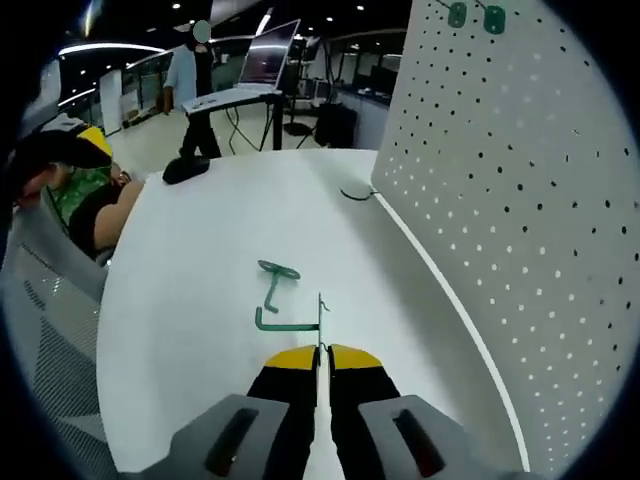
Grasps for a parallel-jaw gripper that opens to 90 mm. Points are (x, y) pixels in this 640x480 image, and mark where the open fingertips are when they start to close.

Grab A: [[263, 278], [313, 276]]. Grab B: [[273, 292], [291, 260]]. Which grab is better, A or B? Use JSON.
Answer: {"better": "B", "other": "slips"}

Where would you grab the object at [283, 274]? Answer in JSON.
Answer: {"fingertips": [[274, 285], [283, 264]]}

